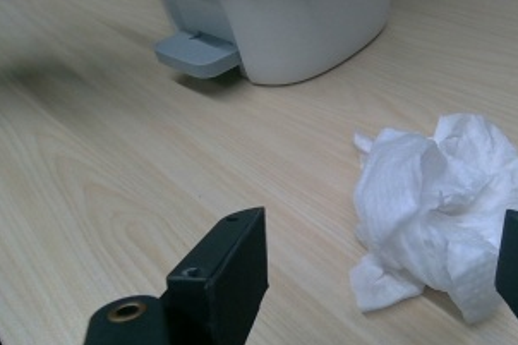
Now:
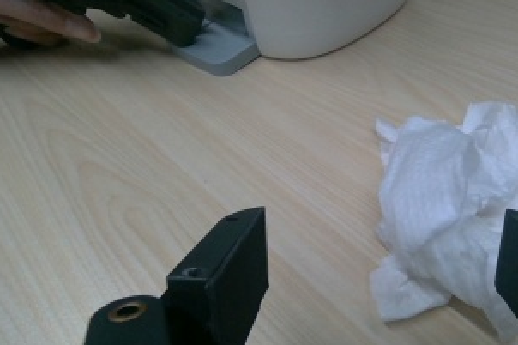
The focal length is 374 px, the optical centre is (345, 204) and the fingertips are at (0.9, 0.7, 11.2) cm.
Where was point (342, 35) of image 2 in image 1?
[325, 60]
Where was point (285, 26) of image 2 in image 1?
[271, 54]
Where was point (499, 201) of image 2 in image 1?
[465, 199]
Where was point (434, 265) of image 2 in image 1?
[403, 254]
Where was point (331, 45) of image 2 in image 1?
[316, 70]
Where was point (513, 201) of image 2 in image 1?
[481, 200]
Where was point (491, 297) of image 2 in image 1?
[453, 280]
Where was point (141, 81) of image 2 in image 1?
[141, 110]
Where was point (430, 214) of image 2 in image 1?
[394, 207]
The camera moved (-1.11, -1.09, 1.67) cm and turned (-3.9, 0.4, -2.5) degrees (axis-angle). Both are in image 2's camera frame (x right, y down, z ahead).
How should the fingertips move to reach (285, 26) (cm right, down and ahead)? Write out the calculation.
In image 1: (271, 54)
Lens distortion: small
With the camera's turn undone = (271, 54) rotated by (3.9, -0.4, 2.5) degrees = (273, 20)
Parallax in x = 273 − 285 = -12 px
Pixels from centre = 273 − 345 = -72 px
Depth = (focal length × move right − pixels from centre × move ahead) / parallax = (374 × (-1.11) − (-72) × 1.67) / (-12) = (-415.14 − (-120.24)) / (-12) = -294.9 / (-12) = 24.6 cm
Right of the camera = (x − centre x) × depth / focal length = (285 − 345) × 24.6 / 374 = -3.9 cm
Down from the camera = (y − centre y) × depth / focal length = (26 − 204) × 24.6 / 374 = -11.7 cm
From the fingertips = (right, down, depth) − fingertips = (-3.9, -11.7, 24.6) − (0.9, 0.7, 11.2) = (-4.8, -12.4, 13.4) cm
Between the fingers? no
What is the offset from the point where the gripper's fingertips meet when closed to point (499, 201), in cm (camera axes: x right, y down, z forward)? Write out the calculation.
In image 1: (465, 199)
Lens distortion: small
With the camera's turn undone = (465, 199) rotated by (3.9, -0.4, 2.5) degrees = (463, 179)
Parallax in x = 463 − 499 = -36 px
Pixels from centre = 463 − 345 = 118 px
Depth = (focal length × move right − pixels from centre × move ahead) / parallax = (374 × (-1.11) − 118 × 1.67) / (-36) = (-415.14 − 197.06) / (-36) = -612.2 / (-36) = 17.0 cm
Right of the camera = (x − centre x) × depth / focal length = (499 − 345) × 17.0 / 374 = 7.0 cm
Down from the camera = (y − centre y) × depth / focal length = (201 − 204) × 17.0 / 374 = -0.1 cm
From the fingertips = (right, down, depth) − fingertips = (7.0, -0.1, 17.0) − (0.9, 0.7, 11.2) = (6.1, -0.8, 5.8) cm
Between the fingers? no
